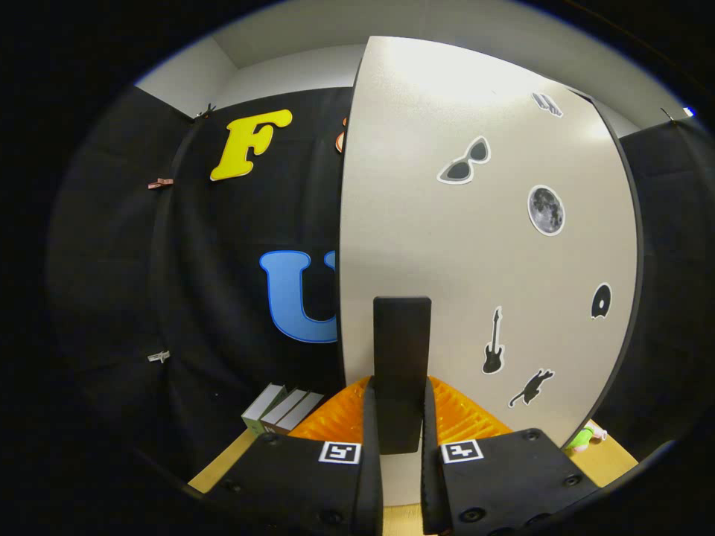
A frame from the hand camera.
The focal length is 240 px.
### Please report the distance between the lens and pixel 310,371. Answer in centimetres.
Depth: 67.3 cm.

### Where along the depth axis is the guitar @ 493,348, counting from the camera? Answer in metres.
About 0.163 m from the camera.

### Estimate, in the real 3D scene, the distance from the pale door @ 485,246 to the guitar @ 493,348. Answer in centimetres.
My estimate is 9.4 cm.

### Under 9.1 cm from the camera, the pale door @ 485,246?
nope

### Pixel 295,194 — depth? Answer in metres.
Looks like 0.629 m.

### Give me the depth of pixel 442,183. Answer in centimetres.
Approximately 15.4 cm.

